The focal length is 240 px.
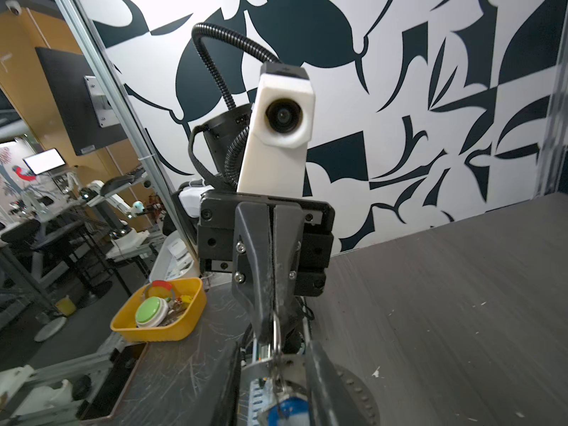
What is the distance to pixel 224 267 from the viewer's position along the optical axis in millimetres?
186

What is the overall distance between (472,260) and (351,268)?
0.264 meters

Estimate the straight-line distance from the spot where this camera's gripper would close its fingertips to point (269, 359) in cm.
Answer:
0.6

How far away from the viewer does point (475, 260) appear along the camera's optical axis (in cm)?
55.7

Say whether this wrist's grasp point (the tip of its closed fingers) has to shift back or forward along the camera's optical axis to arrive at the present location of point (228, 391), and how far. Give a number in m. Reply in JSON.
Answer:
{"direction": "back", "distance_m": 0.029}

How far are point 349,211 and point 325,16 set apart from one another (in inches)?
18.07

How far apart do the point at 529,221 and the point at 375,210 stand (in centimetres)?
34.6

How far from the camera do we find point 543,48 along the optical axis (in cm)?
58.2

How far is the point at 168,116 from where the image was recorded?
58.8cm

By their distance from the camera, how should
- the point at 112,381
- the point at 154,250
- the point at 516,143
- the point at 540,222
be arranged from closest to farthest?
1. the point at 112,381
2. the point at 540,222
3. the point at 516,143
4. the point at 154,250

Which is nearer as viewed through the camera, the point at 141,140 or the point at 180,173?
the point at 141,140

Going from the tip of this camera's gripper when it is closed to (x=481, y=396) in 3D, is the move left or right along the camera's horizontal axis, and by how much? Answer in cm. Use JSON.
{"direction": "right", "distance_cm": 29.2}

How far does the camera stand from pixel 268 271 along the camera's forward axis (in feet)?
0.394

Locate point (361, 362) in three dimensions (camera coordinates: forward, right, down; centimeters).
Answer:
(44.0, 13.9, 25.6)

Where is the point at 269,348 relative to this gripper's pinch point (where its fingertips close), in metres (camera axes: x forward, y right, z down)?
(0.009, -0.001, 0.003)

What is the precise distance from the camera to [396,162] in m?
0.678

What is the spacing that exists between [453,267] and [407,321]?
0.178 metres

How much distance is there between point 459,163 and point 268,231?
75.1 cm

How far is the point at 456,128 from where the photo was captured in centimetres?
64.8

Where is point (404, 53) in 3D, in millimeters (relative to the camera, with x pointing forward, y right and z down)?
(567, 275, -345)

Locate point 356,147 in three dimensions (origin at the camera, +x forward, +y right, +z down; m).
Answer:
(0.653, 0.192, -0.163)

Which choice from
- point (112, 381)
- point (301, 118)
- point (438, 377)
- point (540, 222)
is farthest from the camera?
point (540, 222)

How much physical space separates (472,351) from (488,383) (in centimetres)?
4.6

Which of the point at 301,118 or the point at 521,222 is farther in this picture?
the point at 521,222

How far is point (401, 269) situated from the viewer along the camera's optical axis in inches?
23.33

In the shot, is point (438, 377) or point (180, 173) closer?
point (438, 377)

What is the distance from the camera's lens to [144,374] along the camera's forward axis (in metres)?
0.535
